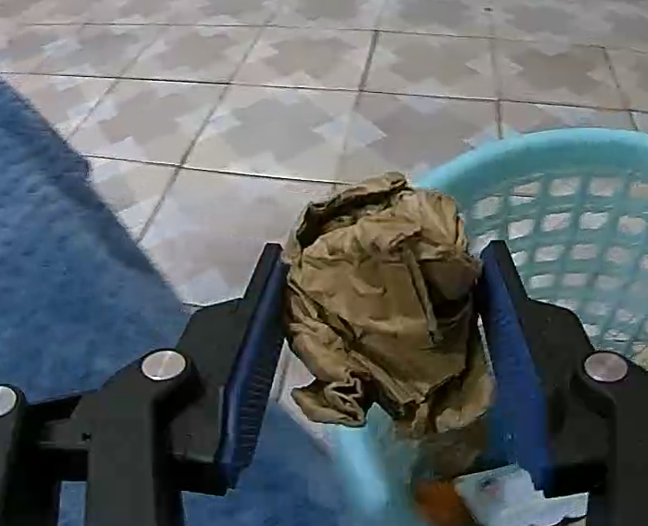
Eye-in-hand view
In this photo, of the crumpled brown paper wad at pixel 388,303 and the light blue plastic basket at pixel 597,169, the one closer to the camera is the crumpled brown paper wad.
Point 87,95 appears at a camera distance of 127cm.
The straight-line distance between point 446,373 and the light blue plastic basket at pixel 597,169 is 22cm.
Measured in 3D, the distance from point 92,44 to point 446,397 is 163cm.
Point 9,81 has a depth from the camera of 134cm.
